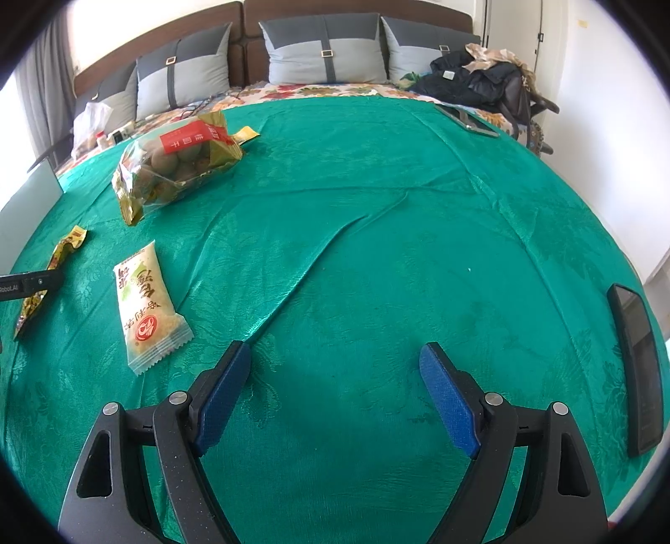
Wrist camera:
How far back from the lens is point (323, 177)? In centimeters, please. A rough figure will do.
~22cm
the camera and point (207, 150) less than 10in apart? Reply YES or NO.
YES
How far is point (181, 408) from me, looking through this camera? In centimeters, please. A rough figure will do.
~6cm
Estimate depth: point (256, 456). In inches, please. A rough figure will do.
~3in
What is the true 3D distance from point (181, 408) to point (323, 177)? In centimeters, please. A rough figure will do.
~21cm
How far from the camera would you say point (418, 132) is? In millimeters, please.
~301mm
